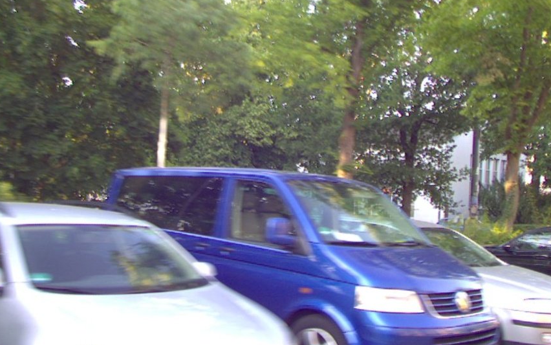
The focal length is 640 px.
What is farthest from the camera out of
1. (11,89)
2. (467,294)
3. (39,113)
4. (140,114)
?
(140,114)

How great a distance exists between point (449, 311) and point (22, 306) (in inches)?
127

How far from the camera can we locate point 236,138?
121 ft

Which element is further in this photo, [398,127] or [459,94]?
[398,127]

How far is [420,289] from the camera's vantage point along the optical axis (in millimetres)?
5079

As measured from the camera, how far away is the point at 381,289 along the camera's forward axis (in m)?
5.06

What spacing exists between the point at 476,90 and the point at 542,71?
2.33 meters

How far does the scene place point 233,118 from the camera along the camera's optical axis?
120 ft

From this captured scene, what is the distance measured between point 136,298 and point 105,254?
1.86 m

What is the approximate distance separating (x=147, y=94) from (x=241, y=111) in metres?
20.3

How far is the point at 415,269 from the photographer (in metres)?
5.19

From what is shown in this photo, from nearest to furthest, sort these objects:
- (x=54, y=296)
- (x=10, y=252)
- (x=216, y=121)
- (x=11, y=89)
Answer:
(x=54, y=296), (x=10, y=252), (x=11, y=89), (x=216, y=121)

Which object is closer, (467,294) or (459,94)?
(467,294)

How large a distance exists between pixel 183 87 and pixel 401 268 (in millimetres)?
5322

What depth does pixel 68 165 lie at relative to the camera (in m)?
15.9

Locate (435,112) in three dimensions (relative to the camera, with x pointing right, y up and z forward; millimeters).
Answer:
(5991, 2142, 25338)

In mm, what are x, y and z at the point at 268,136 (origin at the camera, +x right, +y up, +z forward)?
(-453, 1857, 36047)

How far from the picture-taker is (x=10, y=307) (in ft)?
12.0

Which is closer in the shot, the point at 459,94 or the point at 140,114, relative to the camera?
the point at 140,114

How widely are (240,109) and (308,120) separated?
31.2ft

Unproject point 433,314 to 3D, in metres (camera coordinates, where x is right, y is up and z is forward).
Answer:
(1.20, -1.05, 4.99)

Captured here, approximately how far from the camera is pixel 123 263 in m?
4.68

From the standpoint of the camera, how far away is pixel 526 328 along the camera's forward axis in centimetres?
677
